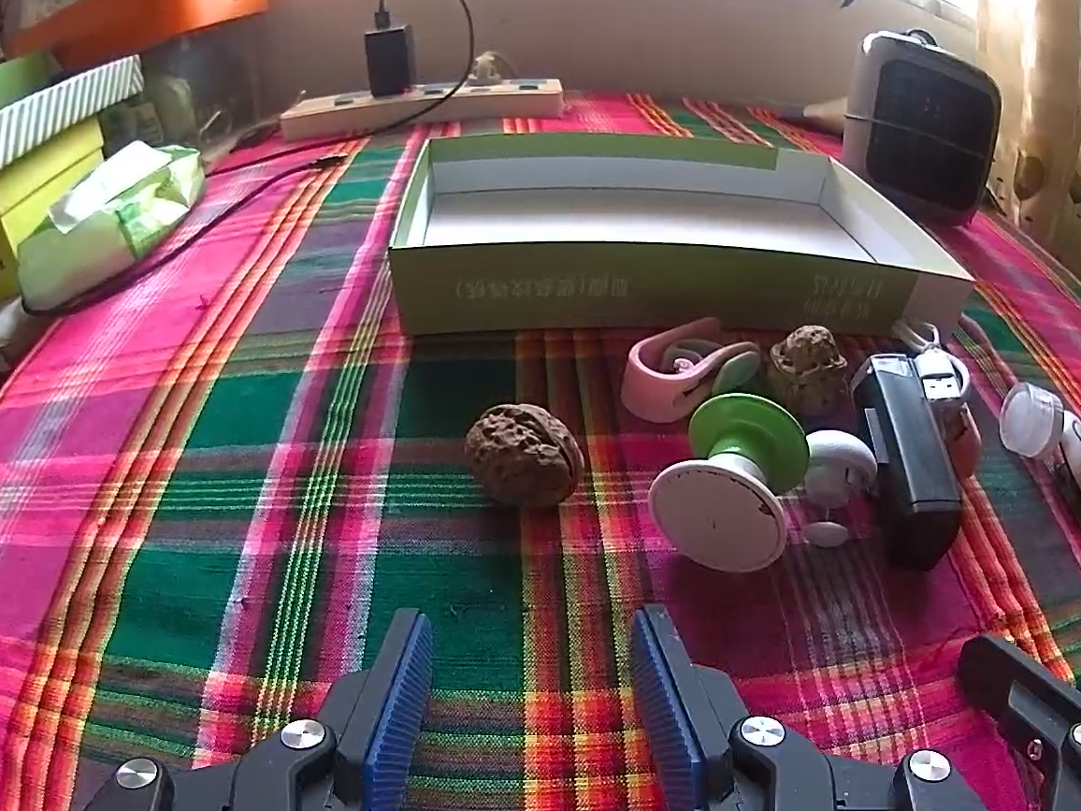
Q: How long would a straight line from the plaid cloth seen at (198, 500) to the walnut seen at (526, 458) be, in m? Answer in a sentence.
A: As the crow flies, the plaid cloth seen at (198, 500) to the walnut seen at (526, 458) is 0.102 meters.
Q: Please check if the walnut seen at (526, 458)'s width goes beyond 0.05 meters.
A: no
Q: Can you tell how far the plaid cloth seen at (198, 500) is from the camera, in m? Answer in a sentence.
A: The depth of the plaid cloth seen at (198, 500) is 0.155 meters.
